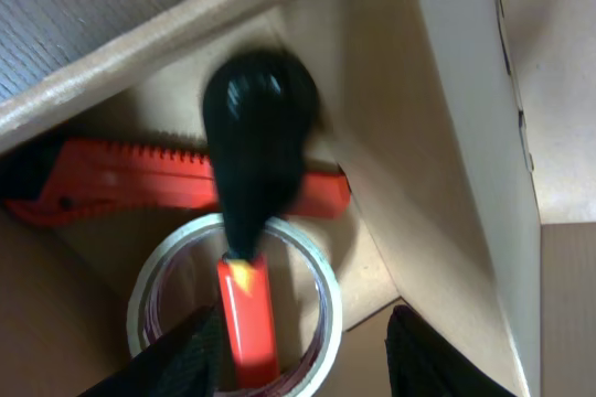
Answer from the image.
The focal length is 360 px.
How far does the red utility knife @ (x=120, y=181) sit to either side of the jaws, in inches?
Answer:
left by 2.9
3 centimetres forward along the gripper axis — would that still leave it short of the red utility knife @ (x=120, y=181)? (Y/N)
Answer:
Y
